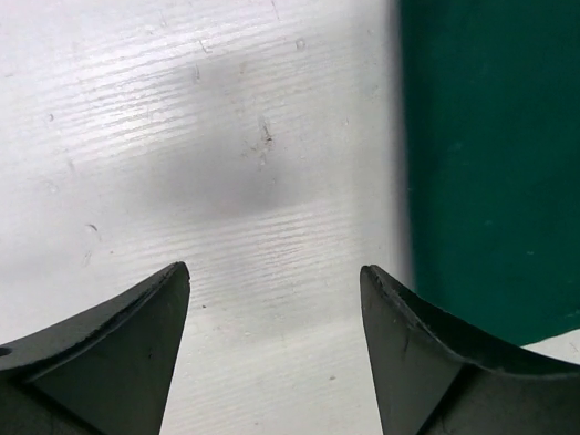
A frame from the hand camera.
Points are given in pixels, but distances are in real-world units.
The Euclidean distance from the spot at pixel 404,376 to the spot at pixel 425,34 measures 0.179 meters.
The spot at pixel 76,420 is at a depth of 0.072 meters.
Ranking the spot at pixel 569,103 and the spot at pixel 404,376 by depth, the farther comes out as the spot at pixel 569,103.
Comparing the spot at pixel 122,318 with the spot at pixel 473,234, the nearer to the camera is the spot at pixel 122,318.
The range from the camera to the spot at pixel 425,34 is 0.214 meters.
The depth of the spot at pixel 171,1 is 0.195 meters.
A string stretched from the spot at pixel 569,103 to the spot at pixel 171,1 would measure 0.213 meters.
